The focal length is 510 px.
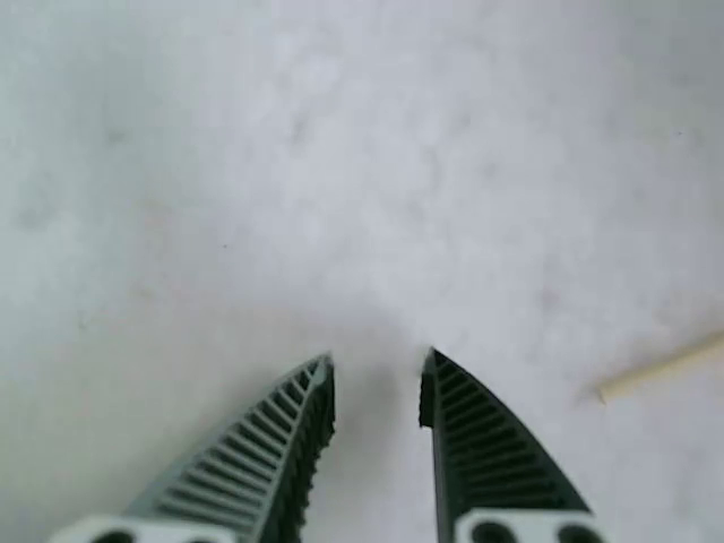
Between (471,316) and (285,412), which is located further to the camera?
(471,316)

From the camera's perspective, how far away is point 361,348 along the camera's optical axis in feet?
0.454

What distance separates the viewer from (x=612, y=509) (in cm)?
12.7

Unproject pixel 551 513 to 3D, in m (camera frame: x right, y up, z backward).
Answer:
(0.028, -0.036, -0.077)

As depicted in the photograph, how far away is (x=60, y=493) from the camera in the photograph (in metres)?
0.138

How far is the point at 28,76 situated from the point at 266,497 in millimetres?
154

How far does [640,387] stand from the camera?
0.131 metres

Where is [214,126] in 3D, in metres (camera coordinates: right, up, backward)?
(-0.044, 0.043, -0.153)

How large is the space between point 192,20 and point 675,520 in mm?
194

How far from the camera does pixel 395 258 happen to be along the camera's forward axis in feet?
0.466

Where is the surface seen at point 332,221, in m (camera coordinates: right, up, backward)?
(-0.009, 0.014, -0.145)

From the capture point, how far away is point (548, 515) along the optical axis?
0.075 meters

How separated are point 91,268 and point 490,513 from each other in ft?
0.417

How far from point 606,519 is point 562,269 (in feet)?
0.207

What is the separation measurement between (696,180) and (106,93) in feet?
0.567

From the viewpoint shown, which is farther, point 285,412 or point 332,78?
point 332,78

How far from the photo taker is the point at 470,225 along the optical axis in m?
0.142

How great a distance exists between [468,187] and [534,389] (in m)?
0.057

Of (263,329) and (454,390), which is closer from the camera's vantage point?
(454,390)

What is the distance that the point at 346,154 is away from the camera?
0.148 m

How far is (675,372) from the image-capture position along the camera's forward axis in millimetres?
131
